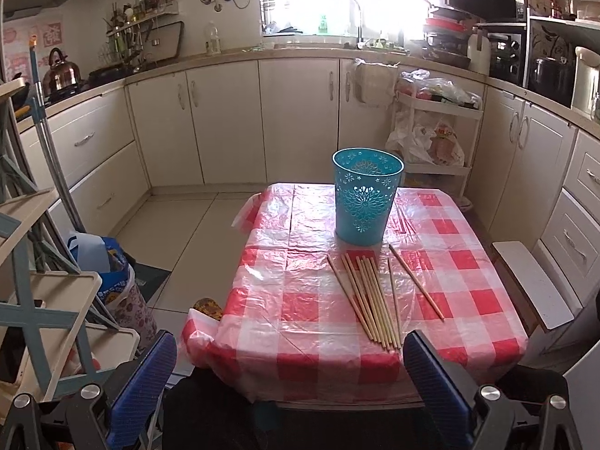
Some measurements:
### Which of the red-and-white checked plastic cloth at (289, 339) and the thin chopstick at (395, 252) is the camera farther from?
the thin chopstick

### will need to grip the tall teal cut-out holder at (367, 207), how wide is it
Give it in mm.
around 107 mm

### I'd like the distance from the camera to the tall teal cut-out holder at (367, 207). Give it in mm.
around 475 mm

